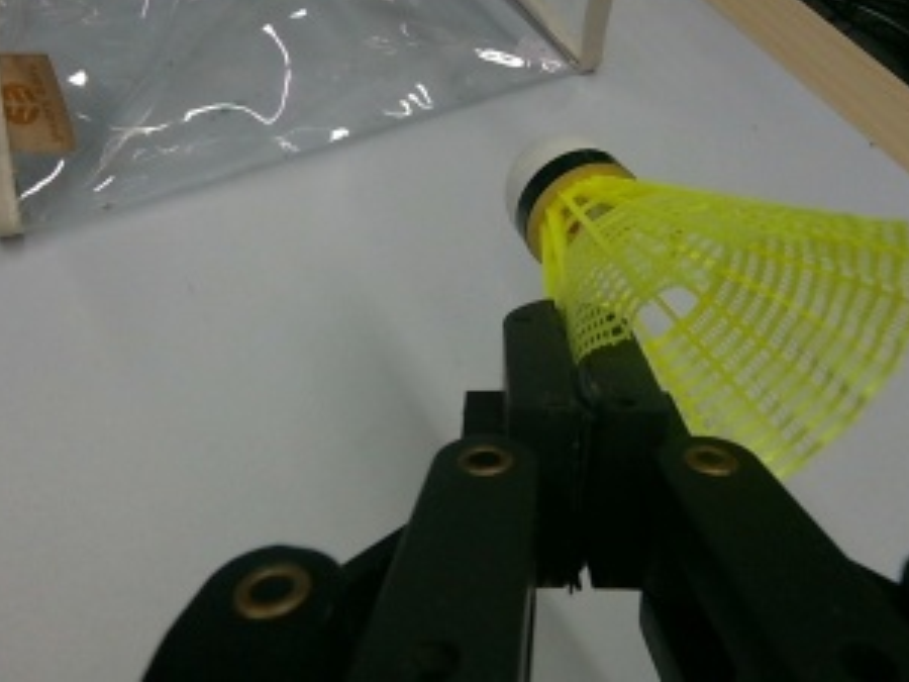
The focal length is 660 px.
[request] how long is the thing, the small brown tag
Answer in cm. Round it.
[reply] 3
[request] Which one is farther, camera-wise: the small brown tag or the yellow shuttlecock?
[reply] small brown tag
